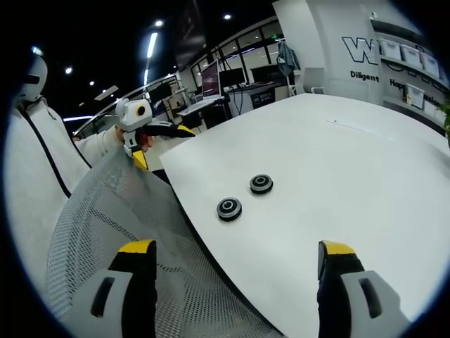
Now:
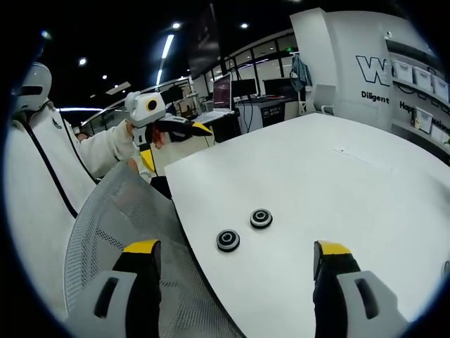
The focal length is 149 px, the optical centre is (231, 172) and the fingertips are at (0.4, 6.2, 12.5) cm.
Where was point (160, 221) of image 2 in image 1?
[159, 208]
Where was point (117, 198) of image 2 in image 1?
[111, 181]
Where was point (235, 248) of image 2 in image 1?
[236, 216]
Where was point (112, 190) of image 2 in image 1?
[106, 174]
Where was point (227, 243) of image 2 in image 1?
[228, 210]
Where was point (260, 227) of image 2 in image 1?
[261, 192]
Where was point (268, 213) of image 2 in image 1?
[268, 178]
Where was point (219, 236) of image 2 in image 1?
[219, 205]
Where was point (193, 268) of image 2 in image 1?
[197, 251]
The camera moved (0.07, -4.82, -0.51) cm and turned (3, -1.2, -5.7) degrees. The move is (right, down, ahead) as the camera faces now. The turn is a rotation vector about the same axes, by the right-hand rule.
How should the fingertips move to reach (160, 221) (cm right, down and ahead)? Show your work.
In image 1: (159, 208)
Lens distortion: too large to triangulate
Estimated depth ≈ 31.3 cm
Right of the camera ≈ -16.9 cm
Down from the camera ≈ 11.6 cm
From the fingertips = (right, down, depth) - fingertips = (-16.9, 11.6, 31.3) - (0.4, 6.2, 12.5) = (-17.3, 5.4, 18.8) cm
Between the fingers? no
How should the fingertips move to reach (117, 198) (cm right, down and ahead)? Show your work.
In image 1: (111, 181)
Lens distortion: too large to triangulate
Estimated depth ≈ 22.9 cm
Right of the camera ≈ -22.8 cm
Down from the camera ≈ 5.0 cm
From the fingertips = (right, down, depth) - fingertips = (-22.8, 5.0, 22.9) - (0.4, 6.2, 12.5) = (-23.2, -1.2, 10.4) cm
Between the fingers? no
